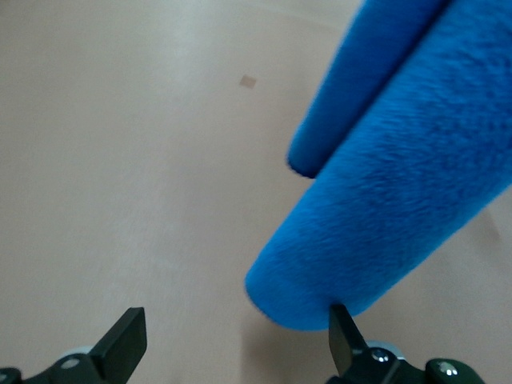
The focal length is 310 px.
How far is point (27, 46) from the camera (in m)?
0.442
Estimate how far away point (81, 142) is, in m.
0.378
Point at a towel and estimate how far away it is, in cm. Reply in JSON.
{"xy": [400, 160], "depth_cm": 11.8}
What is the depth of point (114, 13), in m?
0.537
